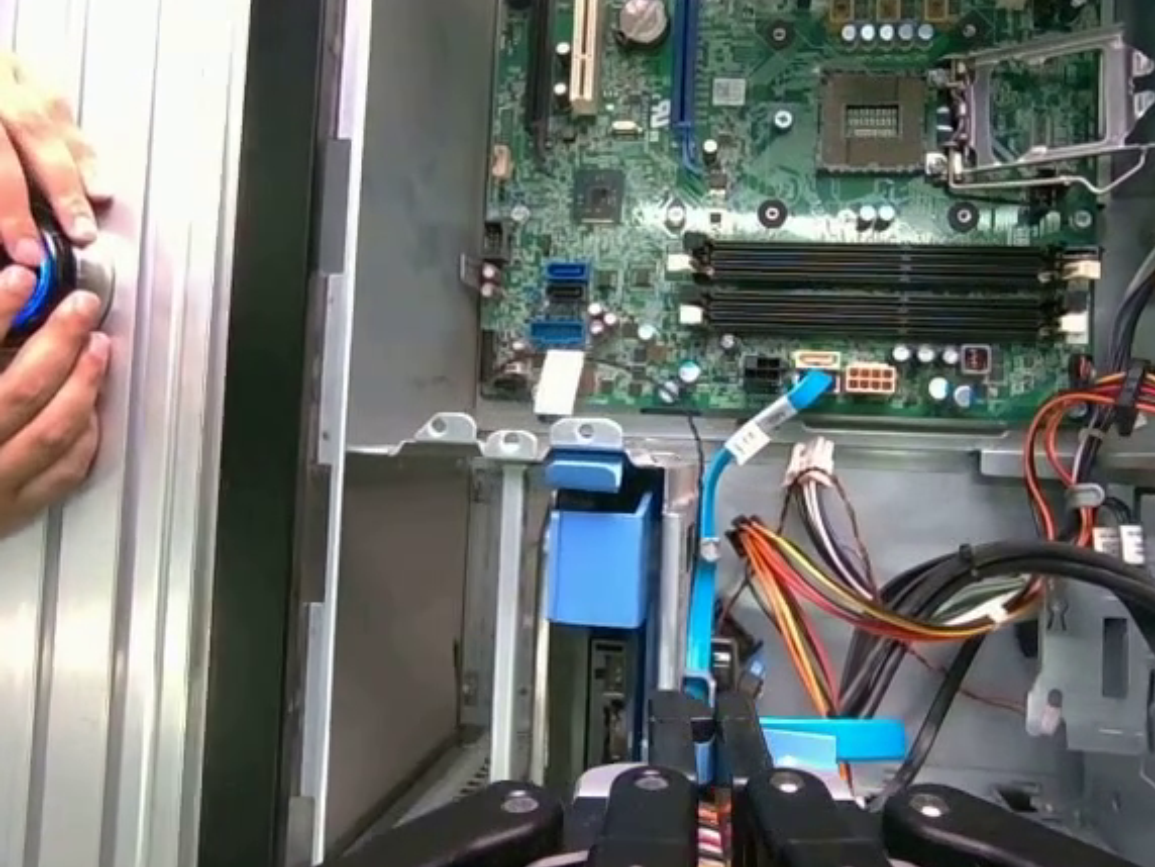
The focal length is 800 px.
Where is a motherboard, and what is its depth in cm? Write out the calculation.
Pixel: (796, 146)
Opposite edges: (489, 172), (1099, 172)
Apparent span = 1099 - 489 = 610 px
Real span ≈ 24.3 cm
Depth = focal length * real span / apparent span = 800 * 24.3 / 610 = 31.9 cm
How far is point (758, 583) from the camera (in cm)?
27.9
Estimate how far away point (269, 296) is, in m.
0.184
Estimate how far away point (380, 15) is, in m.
0.252
